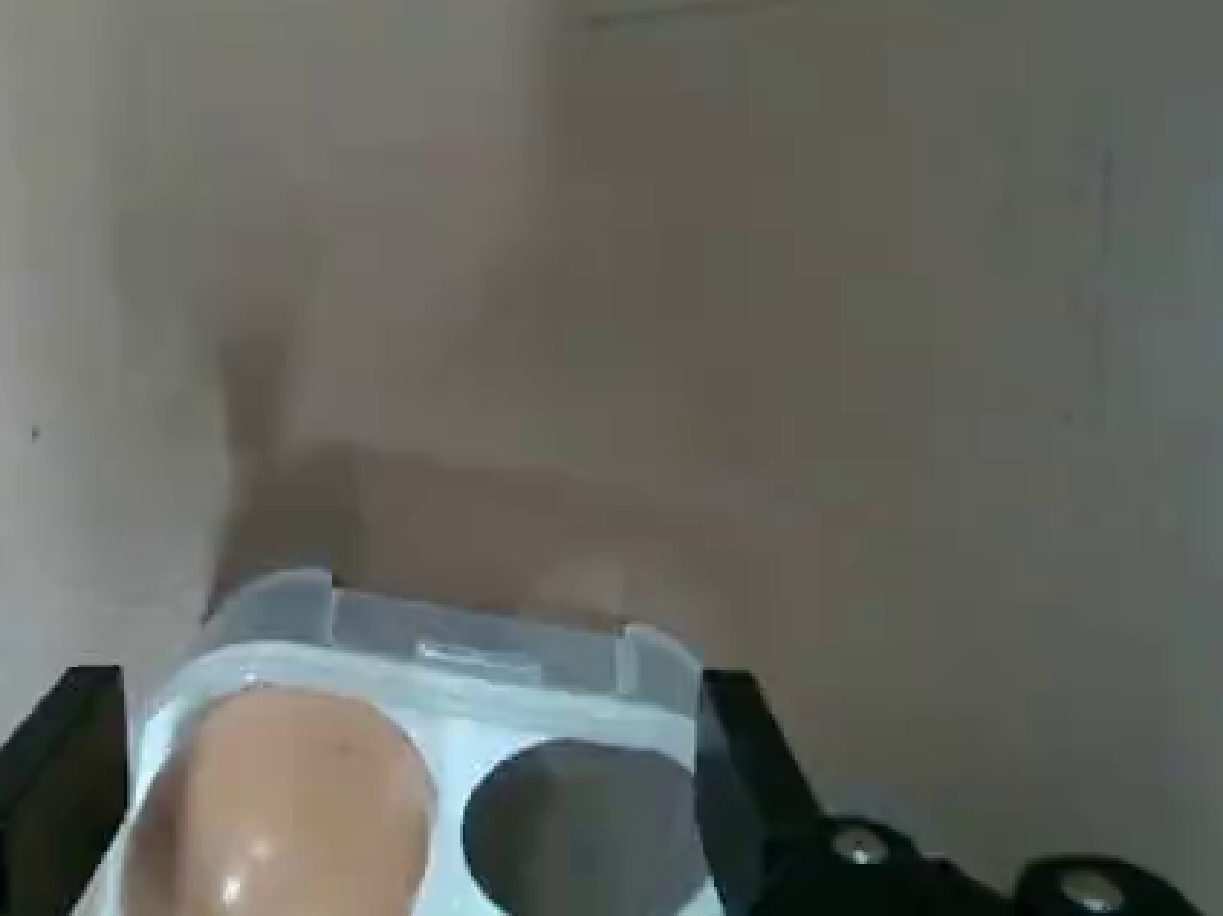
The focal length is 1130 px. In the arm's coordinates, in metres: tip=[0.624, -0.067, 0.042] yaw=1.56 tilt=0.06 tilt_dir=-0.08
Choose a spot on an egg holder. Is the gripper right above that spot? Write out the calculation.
Egg holder: pixel (440, 637)
Where the gripper would land: (424, 644)
Error right in the picture ≈ 0.002 m
Error up in the picture ≈ -0.005 m
Picture right, in the arm's axes = (cos(yaw), sin(yaw)) = (cos(1.56), sin(1.56)) = (0.011, 1.000)
Picture up, in the arm's axes = (-sin(yaw), cos(yaw)) = (-1.000, 0.011)
Move = error right × picture right + error up × picture up = 0.002 × (0.011, 1.000) + (-0.005) × (-1.000, 0.011) = (0.005, 0.002) m
Goal = tip + move = (0.624, -0.067) + (0.005, 0.002) = (0.629, -0.065) m
Length of the move = √(0.005² + 0.002²) = 0.005 m
Lined up (within 0.02 m)? 0.005 < 0.02, so yes
